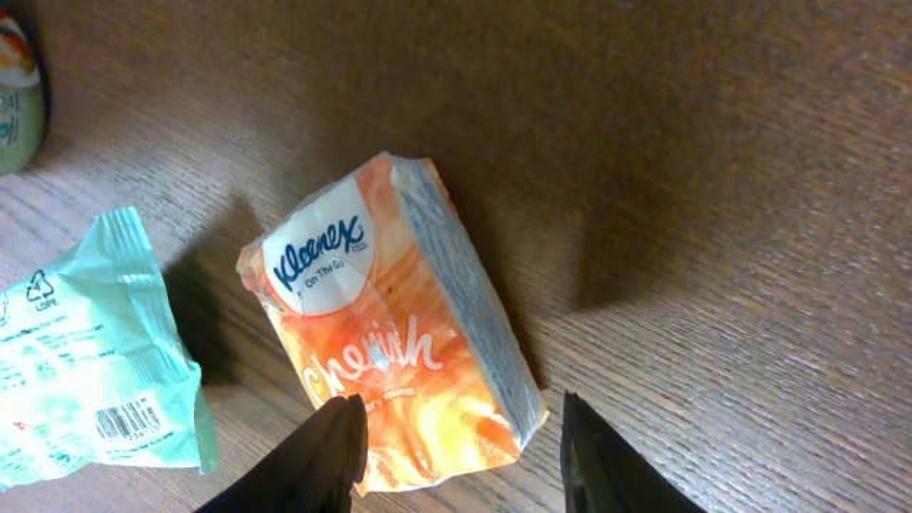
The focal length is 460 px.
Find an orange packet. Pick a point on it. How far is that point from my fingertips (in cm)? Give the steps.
Where the fingertips would meet: at (450, 424), depth ≈ 9.5 cm
Orange packet: at (365, 277), depth ≈ 10.0 cm
Forward = object depth - fingertip depth = 10.0 - 9.5 = 0.5 cm
Right of the fingertips ≈ -1.9 cm
Down from the fingertips ≈ -3.0 cm
Straight-line distance = √(forward² + right² + down²) = √(0.5² + (-1.9)² + (-3.0)²) = 3.6 cm
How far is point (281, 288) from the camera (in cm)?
10.8
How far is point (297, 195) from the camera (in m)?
0.141
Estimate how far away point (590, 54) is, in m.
0.108
